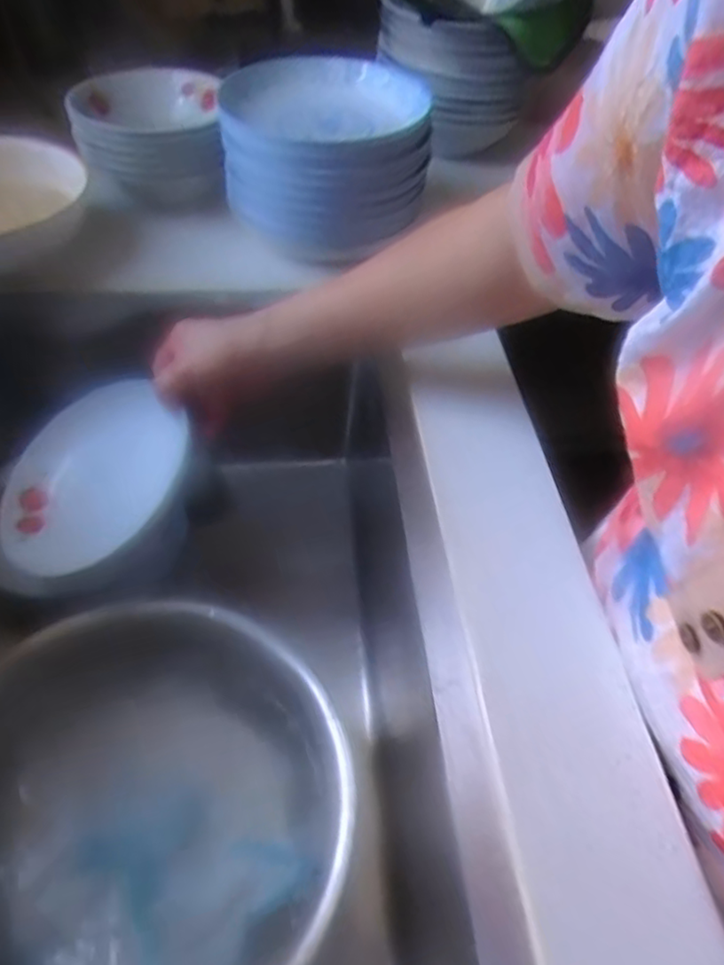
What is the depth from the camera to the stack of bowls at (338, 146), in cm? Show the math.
Opposite edges: (224, 159), (430, 159)
True size parallel to the image plane ≈ 18.1 cm
Size in pixels = 430 − 224 = 206 px
Focal length ≈ 650 px
Depth = focal length × true size ÷ size in pixels = 650 × 18.1 ÷ 206 = 57.1 cm
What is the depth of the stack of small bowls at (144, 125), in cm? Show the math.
Opposite edges: (70, 125), (219, 125)
True size parallel to the image plane ≈ 14.0 cm
Size in pixels = 219 − 70 = 149 px
Depth = focal length × true size ÷ size in pixels = 650 × 14.0 ÷ 149 = 61.1 cm
